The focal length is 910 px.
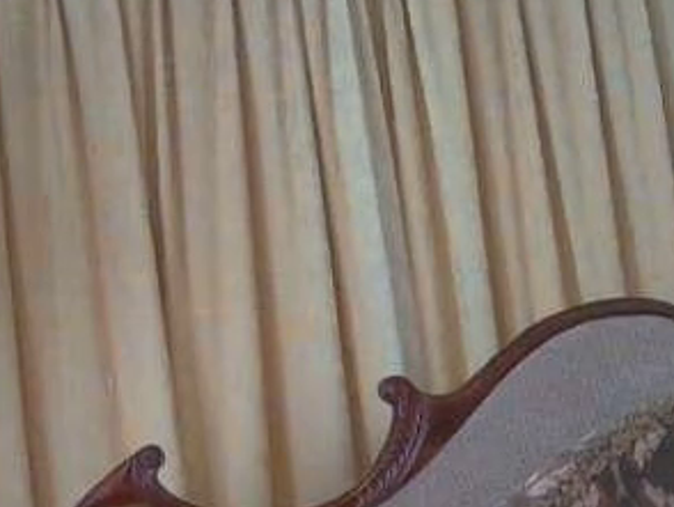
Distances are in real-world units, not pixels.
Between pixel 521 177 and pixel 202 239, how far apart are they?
0.940 metres

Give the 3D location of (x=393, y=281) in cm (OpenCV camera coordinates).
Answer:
(14.8, 8.0, 253.6)

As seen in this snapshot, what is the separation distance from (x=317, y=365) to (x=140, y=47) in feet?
3.285

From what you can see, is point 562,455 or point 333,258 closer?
point 562,455

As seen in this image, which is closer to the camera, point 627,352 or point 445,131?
point 627,352

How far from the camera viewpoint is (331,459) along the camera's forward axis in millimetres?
2460

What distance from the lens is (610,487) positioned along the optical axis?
178.0cm

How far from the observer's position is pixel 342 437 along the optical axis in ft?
8.094

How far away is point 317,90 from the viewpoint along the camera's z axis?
2590 mm

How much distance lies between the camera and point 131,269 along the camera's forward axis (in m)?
2.405

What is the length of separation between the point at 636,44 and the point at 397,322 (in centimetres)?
109.4

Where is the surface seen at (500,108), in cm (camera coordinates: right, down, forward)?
(45.8, -40.6, 274.9)

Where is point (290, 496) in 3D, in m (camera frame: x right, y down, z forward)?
(-0.127, 0.667, 2.438)

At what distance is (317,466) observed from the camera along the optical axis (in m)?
2.459

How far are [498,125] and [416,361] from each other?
28.83 inches

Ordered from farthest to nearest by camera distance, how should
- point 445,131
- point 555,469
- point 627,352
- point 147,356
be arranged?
point 445,131 > point 147,356 > point 627,352 > point 555,469

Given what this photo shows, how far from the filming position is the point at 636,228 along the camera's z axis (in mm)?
2778

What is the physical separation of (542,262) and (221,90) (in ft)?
3.412

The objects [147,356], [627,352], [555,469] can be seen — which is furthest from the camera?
[147,356]

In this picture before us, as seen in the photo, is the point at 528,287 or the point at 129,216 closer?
the point at 129,216

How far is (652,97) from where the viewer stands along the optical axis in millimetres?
2832

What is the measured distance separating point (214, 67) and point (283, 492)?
1190mm

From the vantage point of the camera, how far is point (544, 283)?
271.7 cm
